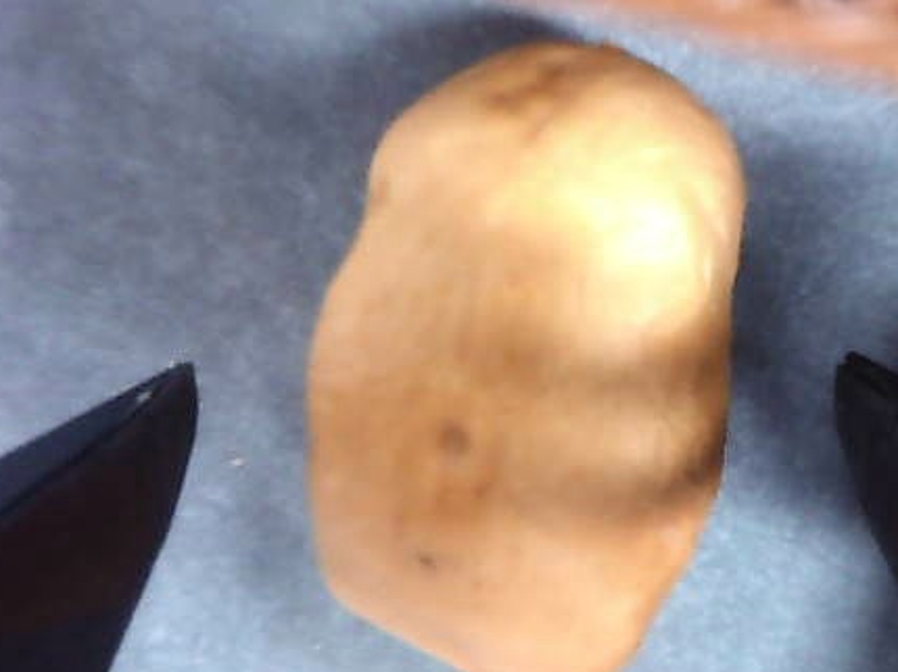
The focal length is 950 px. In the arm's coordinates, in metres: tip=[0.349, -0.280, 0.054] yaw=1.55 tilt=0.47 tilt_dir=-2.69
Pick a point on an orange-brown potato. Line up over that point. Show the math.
Orange-brown potato: pixel (533, 347)
Spot straight below the gripper: (518, 391)
Offset right in the picture ≈ 0.006 m
Offset up in the picture ≈ 0.007 m
Picture right, in the arm's axes = (cos(yaw), sin(yaw)) = (cos(1.55), sin(1.55)) = (0.021, 1.000)
Picture up, in the arm's axes = (-sin(yaw), cos(yaw)) = (-1.000, 0.021)
Move = offset right * picture right + offset up * picture up = 0.006 * (0.021, 1.000) + 0.007 * (-1.000, 0.021) = (-0.007, 0.006) m
New position = tip + move = (0.349, -0.280) + (-0.007, 0.006) = (0.342, -0.274) m
Distance to move = sqrt((-0.007)^2 + 0.006^2) = 0.009 m
Lined up before moving (within 0.02 m)? 0.009 < 0.02, so yes
